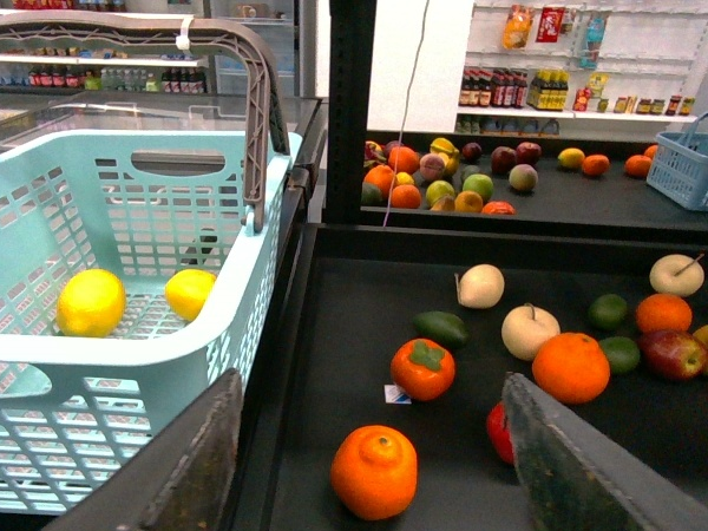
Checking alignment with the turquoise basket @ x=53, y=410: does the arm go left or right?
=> left
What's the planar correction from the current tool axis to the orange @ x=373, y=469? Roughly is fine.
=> 3 centimeters to the right / 31 centimeters down
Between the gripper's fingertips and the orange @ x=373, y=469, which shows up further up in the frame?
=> the gripper's fingertips
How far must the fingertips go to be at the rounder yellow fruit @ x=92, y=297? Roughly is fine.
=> 44 centimeters
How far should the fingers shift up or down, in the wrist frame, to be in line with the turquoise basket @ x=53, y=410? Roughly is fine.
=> 10 centimeters down
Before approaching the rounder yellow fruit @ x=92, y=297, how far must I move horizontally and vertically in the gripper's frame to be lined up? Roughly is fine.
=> 24 centimeters to the left / 17 centimeters down
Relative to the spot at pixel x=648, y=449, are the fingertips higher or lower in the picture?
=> higher
